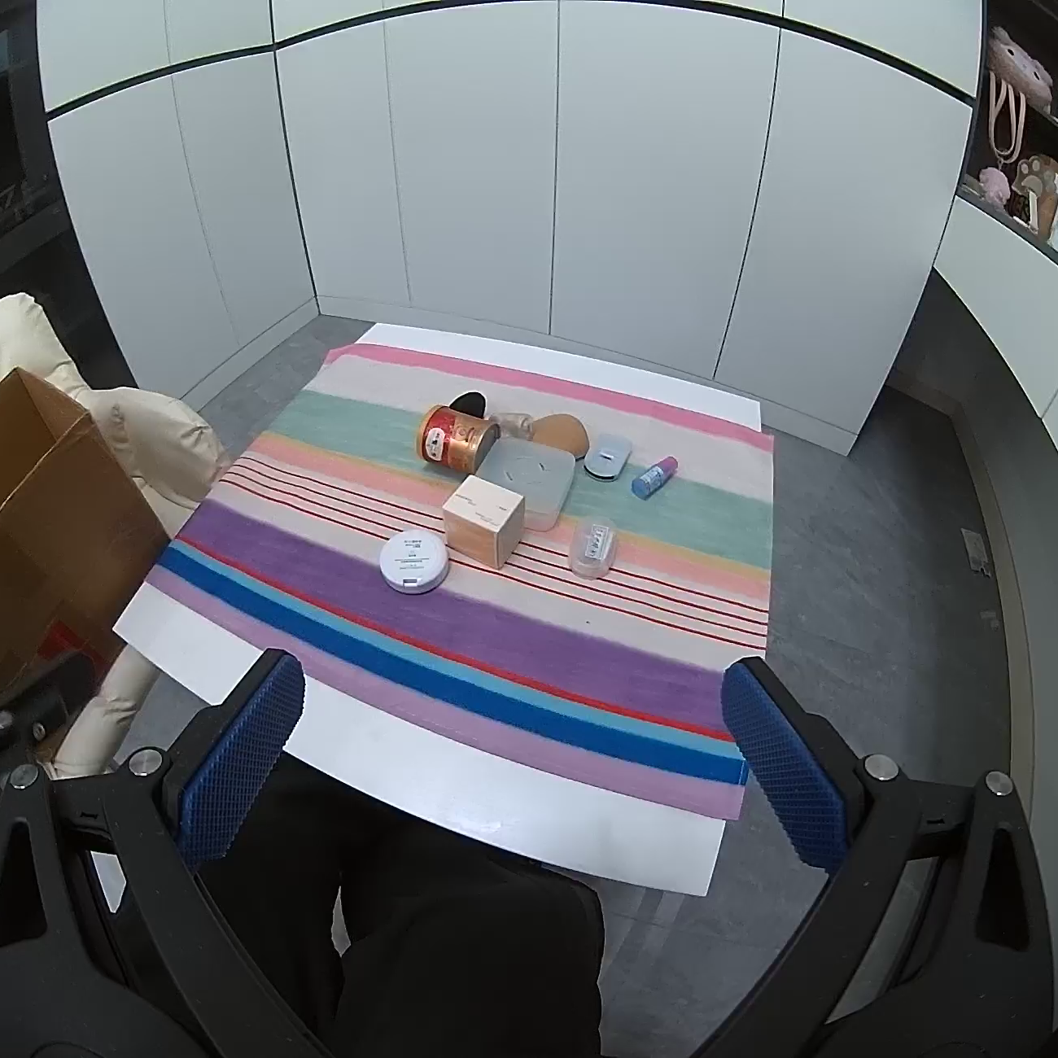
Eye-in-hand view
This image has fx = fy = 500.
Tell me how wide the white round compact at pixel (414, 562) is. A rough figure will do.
around 6 cm
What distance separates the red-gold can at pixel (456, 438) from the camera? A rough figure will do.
around 44 cm
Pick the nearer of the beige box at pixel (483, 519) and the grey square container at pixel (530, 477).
the beige box
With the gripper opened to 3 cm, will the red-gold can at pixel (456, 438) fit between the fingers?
no
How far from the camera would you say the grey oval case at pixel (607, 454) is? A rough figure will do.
around 48 cm
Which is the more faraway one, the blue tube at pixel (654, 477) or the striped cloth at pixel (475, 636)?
the blue tube
